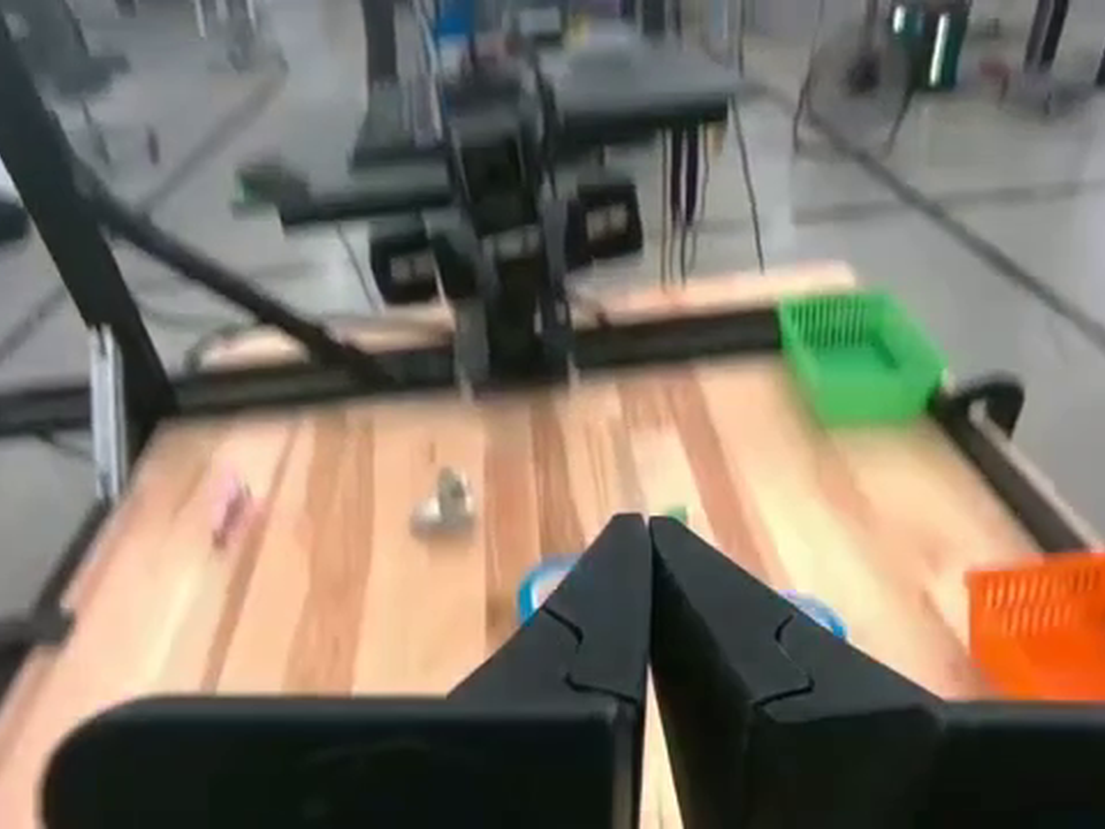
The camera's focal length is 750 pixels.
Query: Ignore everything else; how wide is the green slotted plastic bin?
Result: 12.8 centimeters
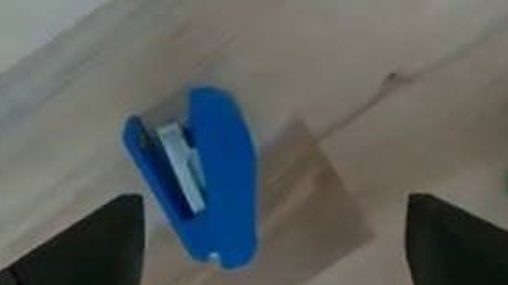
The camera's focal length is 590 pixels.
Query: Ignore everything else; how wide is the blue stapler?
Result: 2.2 centimeters
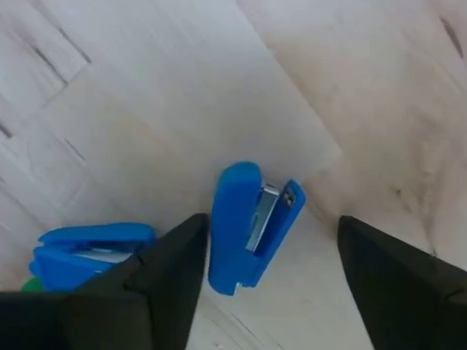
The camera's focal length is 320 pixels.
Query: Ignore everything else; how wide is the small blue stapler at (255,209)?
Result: 2.2 centimeters
